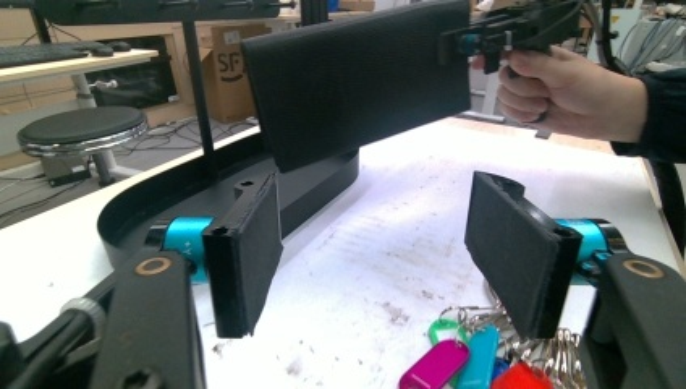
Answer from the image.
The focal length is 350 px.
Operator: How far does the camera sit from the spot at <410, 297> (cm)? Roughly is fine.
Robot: 25
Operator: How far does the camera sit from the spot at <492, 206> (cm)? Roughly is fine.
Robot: 10
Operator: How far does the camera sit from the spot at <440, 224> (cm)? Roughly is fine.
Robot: 33
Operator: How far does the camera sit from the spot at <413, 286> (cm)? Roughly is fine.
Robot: 26
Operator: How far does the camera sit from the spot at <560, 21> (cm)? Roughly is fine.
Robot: 28
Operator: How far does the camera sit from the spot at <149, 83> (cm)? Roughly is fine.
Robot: 249
